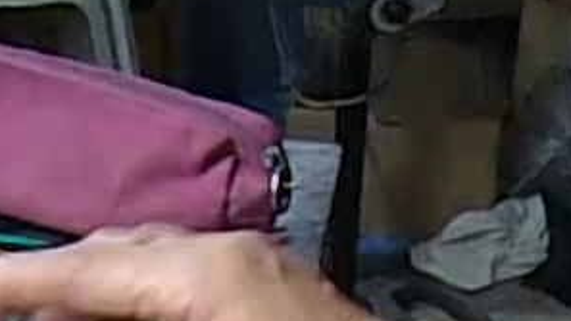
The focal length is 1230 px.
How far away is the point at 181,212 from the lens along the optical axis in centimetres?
57.3

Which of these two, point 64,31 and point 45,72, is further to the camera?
point 64,31

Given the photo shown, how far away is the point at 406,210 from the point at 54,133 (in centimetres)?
130.1

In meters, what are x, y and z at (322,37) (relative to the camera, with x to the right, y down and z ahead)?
(0.063, -0.211, 2.120)

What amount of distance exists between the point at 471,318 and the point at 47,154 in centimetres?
132.0

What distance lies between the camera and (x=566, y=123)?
1887 millimetres

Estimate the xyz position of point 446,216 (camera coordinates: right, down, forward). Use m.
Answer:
(0.250, 0.086, 1.889)

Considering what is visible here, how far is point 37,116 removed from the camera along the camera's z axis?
23.84 inches

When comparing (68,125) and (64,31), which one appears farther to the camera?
(64,31)

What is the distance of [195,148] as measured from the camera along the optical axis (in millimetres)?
571

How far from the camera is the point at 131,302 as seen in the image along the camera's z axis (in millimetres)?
359

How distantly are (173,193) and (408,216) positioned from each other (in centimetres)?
131.4

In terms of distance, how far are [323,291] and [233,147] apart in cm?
20.5

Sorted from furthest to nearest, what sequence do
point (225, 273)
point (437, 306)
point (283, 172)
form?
point (437, 306) → point (283, 172) → point (225, 273)

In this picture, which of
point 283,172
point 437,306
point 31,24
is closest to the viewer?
point 283,172

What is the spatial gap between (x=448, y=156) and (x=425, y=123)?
0.211ft

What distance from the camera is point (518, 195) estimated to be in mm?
1921

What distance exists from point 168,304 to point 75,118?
0.258 m

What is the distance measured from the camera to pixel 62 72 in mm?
602

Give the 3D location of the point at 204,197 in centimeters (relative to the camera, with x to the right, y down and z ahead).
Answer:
(-3.7, 1.7, 56.9)

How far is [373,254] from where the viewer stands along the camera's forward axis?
183.9cm

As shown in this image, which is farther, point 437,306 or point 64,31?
point 437,306

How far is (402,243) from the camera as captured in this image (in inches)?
73.50
